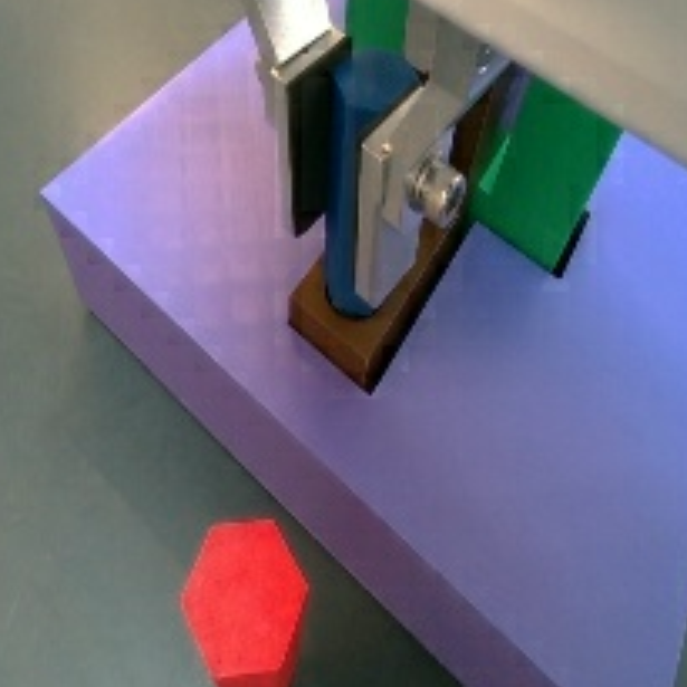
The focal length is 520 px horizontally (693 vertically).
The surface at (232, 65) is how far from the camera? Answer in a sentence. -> It's roughly 23 centimetres from the lens.
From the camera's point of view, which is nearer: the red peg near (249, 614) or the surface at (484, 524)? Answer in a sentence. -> The red peg near (249, 614) is nearer.
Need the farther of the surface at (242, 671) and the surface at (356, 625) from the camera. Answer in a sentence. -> The surface at (356, 625) is further.
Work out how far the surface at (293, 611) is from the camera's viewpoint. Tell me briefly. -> Roughly 9 centimetres from the viewpoint.
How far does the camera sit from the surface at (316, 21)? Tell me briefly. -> Around 13 centimetres.
